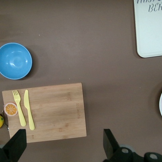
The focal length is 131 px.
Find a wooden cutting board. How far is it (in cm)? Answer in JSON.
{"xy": [55, 108], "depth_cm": 54.9}
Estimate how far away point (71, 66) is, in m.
0.542
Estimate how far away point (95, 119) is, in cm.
57.3
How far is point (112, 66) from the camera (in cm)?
54.8
